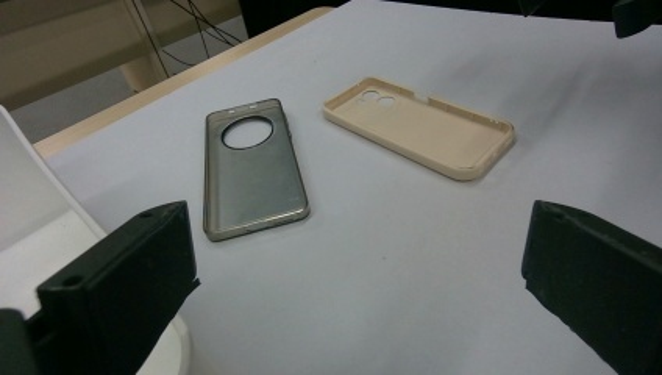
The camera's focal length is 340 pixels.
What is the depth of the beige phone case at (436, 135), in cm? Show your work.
Real size ≈ 17.3 cm
Edges: (331, 100), (498, 156)
Size in pixels = √((498 − 331)² + (156 − 100)²) = 176 px
Depth = focal length × real size ÷ size in pixels = 340 × 17.3 ÷ 176 = 33.4 cm
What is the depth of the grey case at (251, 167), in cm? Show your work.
Real size ≈ 8.0 cm
Edges: (205, 179), (294, 157)
Size in pixels = √((294 − 205)² + (179 − 157)²) = 92 px
Depth = focal length × real size ÷ size in pixels = 340 × 8.0 ÷ 92 = 29.6 cm
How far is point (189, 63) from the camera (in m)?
2.16
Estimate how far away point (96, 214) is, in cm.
27.9
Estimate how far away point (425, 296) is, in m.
0.20
